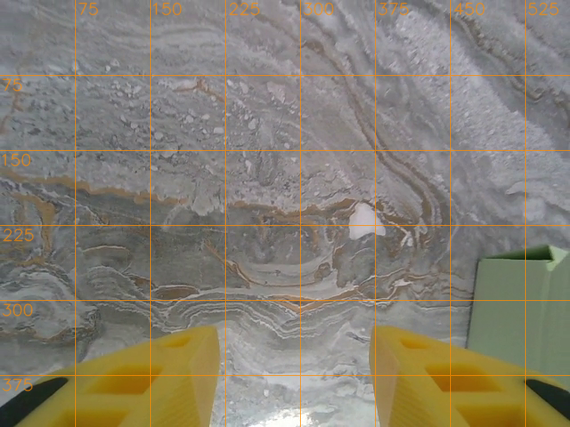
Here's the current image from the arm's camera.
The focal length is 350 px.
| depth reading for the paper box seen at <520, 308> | 6.6 inches. |
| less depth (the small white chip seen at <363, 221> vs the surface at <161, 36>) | The surface at <161, 36>. |
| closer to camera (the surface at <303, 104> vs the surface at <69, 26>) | The surface at <69, 26>. |
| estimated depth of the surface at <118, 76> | 5.4 inches. |
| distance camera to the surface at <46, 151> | 4.9 inches. |
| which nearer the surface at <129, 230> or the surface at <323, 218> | The surface at <129, 230>. |
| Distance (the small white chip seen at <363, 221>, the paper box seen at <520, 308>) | 3.4 inches. |
